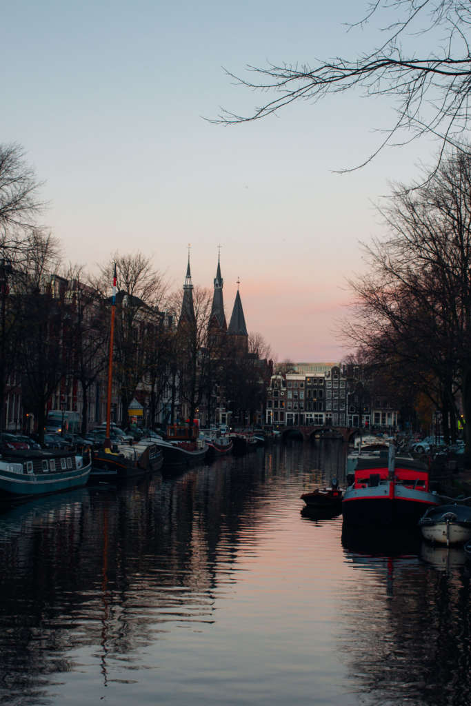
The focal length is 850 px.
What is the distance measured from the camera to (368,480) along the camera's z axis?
126 feet

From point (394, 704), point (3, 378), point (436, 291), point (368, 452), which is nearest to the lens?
point (394, 704)

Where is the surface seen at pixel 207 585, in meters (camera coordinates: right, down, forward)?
(-0.75, 6.20, 22.73)

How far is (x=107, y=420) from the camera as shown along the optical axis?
60.6 meters

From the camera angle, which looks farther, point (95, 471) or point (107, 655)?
point (95, 471)

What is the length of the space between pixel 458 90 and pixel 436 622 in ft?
40.7

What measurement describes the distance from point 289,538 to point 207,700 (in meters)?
20.1

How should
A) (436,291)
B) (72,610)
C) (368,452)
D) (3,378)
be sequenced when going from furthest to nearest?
(368,452)
(3,378)
(436,291)
(72,610)

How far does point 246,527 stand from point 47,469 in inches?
576

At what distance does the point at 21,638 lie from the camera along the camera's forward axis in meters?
16.5

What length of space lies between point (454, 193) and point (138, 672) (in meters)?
34.6

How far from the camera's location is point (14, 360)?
54.6m

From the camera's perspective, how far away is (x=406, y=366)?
5000 cm

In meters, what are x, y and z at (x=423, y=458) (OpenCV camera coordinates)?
(13.59, 7.62, 61.88)

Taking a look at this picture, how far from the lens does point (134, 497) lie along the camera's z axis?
48.8 meters

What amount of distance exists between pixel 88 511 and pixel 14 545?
1159 cm

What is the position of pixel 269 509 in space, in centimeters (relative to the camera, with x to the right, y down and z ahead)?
(177, 801, 4381)

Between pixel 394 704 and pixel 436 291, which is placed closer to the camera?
pixel 394 704

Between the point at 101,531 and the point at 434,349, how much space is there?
65.7 feet

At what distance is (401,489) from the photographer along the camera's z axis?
34.9 m

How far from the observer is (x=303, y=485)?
60656mm

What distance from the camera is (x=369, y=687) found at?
13.9 m

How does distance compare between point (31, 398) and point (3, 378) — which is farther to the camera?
point (31, 398)
